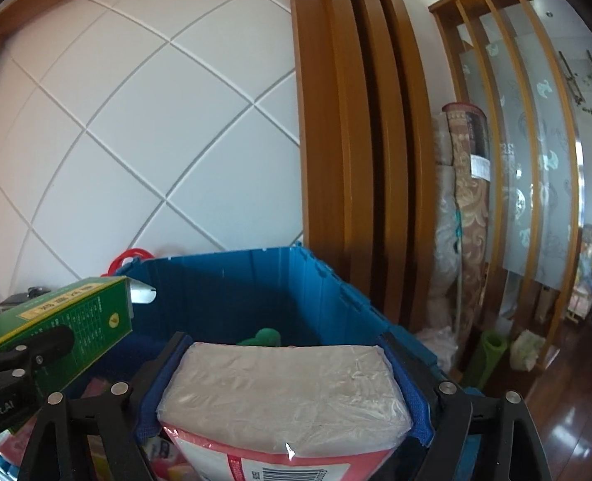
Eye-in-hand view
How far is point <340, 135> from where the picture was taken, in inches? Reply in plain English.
From the viewpoint of this photo, point <340, 135> is 28.9 inches away.
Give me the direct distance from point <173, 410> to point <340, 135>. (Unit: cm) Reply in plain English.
The distance of point <173, 410> from point <340, 135> is about 79.0 centimetres.
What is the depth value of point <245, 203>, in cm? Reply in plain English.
From the viewpoint of this photo, point <245, 203> is 80.2 centimetres away.
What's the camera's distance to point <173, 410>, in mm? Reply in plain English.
The camera is separated from point <173, 410> by 63 millimetres.
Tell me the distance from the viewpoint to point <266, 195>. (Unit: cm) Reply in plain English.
Measured from the camera, point <266, 195> is 81.7 centimetres away.
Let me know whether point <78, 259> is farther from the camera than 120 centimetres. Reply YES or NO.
NO
